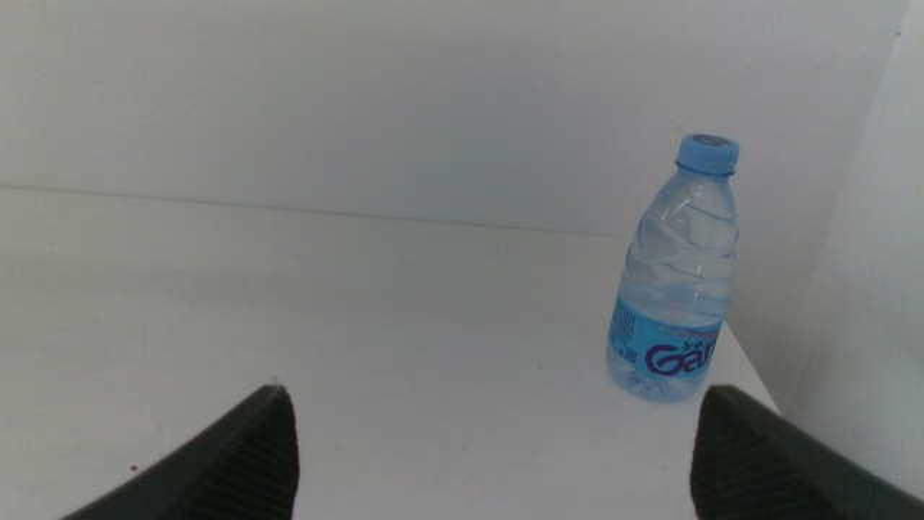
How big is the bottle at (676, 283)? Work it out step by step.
True size: about 16.2 cm
Edges: (648, 397), (713, 137)
Apparent size = sqrt((713 - 648)^2 + (397 - 137)^2) = 268 px
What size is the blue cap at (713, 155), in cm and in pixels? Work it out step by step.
True size: about 2.9 cm
Edges: (680, 148), (736, 160)
Apparent size = sqrt((736 - 680)^2 + (160 - 148)^2) = 57 px
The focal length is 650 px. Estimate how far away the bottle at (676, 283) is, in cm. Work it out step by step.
Depth = focal length * true size / apparent size = 650 * 16.2 / 268 = 39.3 cm
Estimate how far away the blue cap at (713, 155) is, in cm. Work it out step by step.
Depth = focal length * true size / apparent size = 650 * 2.9 / 57 = 33.1 cm
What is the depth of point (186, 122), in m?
0.601
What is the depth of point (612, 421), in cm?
39.8
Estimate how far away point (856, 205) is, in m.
0.567
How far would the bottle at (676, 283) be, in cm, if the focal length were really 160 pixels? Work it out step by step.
Depth = focal length * true size / apparent size = 160 * 16.2 / 268 = 9.7 cm
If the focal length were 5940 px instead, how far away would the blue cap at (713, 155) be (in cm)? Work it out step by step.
Depth = focal length * true size / apparent size = 5940 * 2.9 / 57 = 302.2 cm
